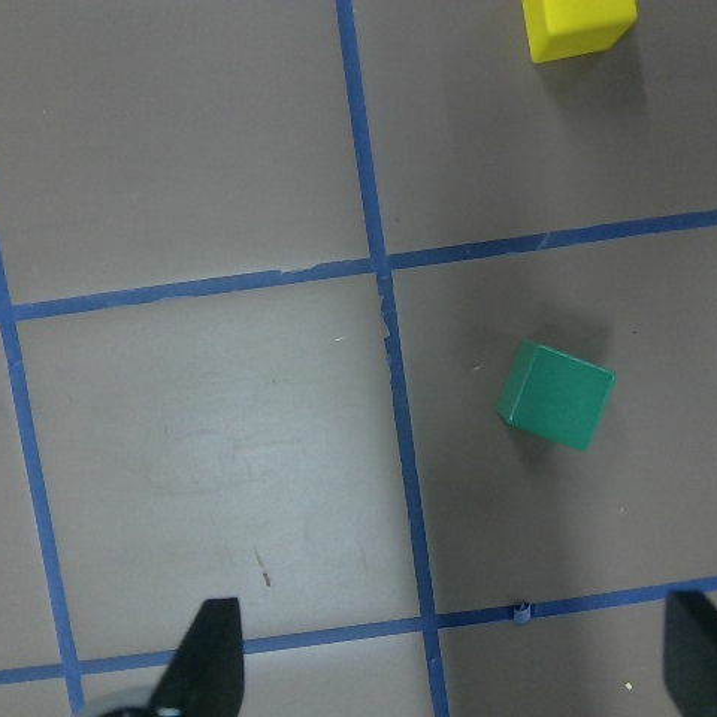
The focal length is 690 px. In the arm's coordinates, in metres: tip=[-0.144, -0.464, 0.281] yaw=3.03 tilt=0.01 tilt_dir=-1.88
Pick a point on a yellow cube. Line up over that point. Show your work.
Yellow cube: at (563, 29)
Going straight down, the gripper lands at: (412, 407)
Error right in the picture ≈ 0.084 m
Error up in the picture ≈ 0.216 m
Picture right, in the arm's axes = (cos(yaw), sin(yaw)) = (cos(3.03), sin(3.03)) = (-0.994, 0.111)
Picture up, in the arm's axes = (-sin(yaw), cos(yaw)) = (-0.111, -0.994)
Move = error right · picture right + error up · picture up = 0.084 · (-0.994, 0.111) + 0.216 · (-0.111, -0.994) = (-0.107, -0.205) m
Goal = tip + move = (-0.144, -0.464) + (-0.107, -0.205) = (-0.251, -0.669) m
Length of the move = √((-0.107)² + (-0.205)²) = 0.231 m
Lined up already (within 0.02 m)? 0.231 ≥ 0.02, so no
